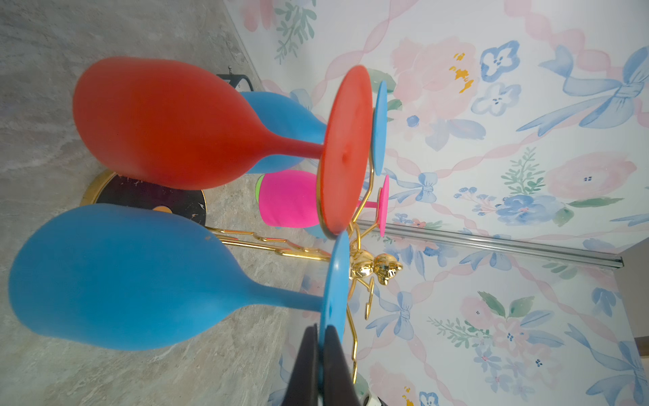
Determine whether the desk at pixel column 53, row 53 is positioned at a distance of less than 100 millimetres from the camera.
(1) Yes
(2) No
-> 2
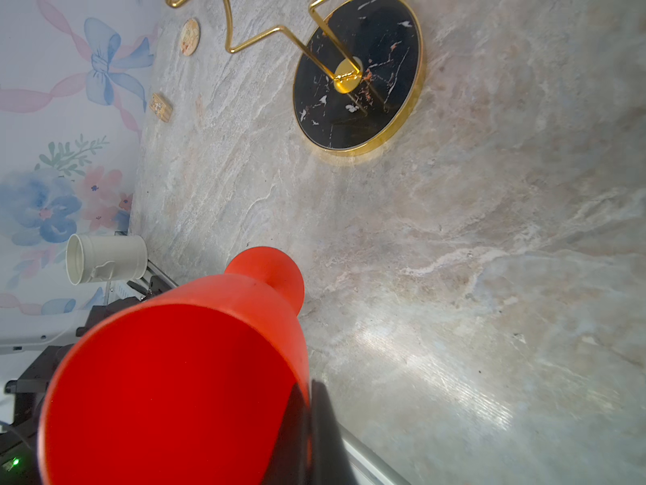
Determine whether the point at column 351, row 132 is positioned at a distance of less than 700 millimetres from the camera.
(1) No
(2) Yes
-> 2
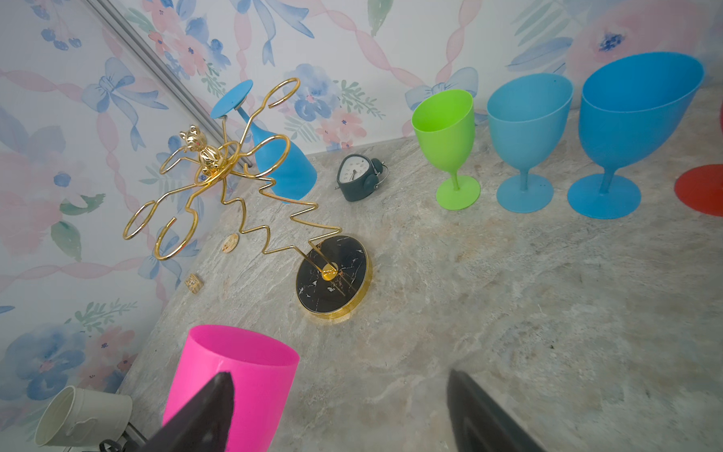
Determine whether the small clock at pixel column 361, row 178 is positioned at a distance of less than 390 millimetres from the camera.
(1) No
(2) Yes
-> 1
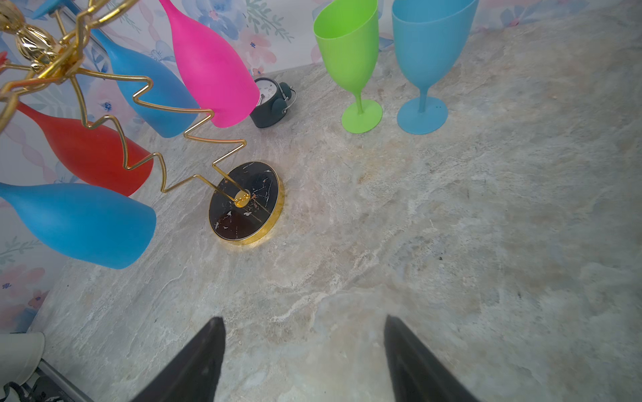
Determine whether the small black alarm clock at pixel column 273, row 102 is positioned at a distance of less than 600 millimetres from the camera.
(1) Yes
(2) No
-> 1
